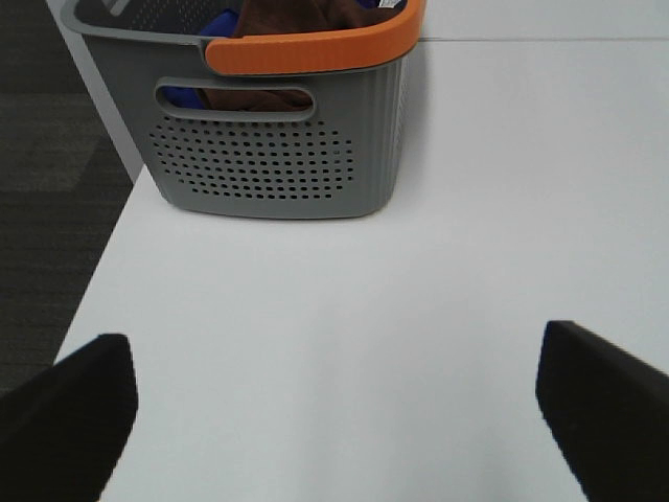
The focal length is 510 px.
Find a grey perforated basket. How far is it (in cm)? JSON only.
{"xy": [324, 161], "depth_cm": 43.1}
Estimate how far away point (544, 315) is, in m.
0.41
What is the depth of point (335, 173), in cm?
43.5
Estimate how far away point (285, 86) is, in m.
0.36
